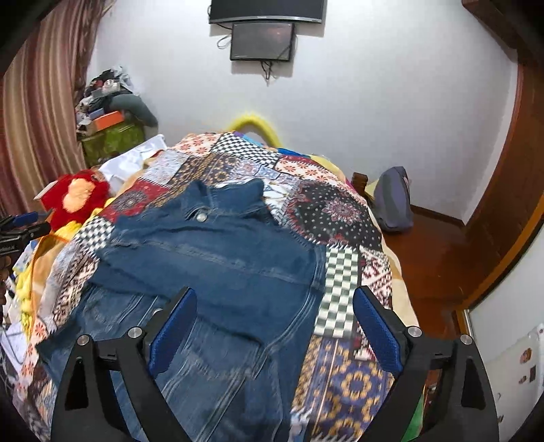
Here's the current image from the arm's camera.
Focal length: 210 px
Operator: Please estimate how far pixel column 329, row 132 lies from the metal button @ column 201, row 217. [cm] Roughly is fine. Digits only.
Robot: 127
Operator: Guess how far the metal button @ column 201, row 217 is from the lens. [cm] Roughly is fine. Digits only.
Robot: 40
Operator: Guess how far pixel column 348, row 360 is from the lens. [cm] Roughly is fine. Digits only.
Robot: 25
